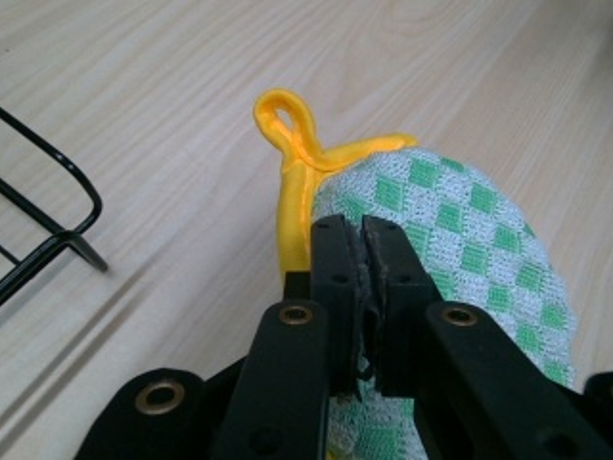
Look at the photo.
**Question:** Check whether the distance from the camera to the spot at pixel x=79, y=411 is below 0.2m. Write 1 for yes and 0 for no.
**Answer:** 1

**Question:** How far would I have to move to get from the spot at pixel x=585, y=326 to the spot at pixel x=138, y=317 in a straight line, in meters? Just the number.
**Answer:** 0.204

**Question:** How much distance lies between the spot at pixel x=79, y=411 and the spot at pixel x=424, y=234, point to point, in meters? Just the number.
**Answer:** 0.142

**Question:** Which object has the greater depth, the spot at pixel x=567, y=92 or the spot at pixel x=138, y=317?
**Answer:** spot at pixel x=567, y=92

**Question:** How far does the camera sit from the spot at pixel x=466, y=39, in meters? Just the number.
**Answer:** 0.270

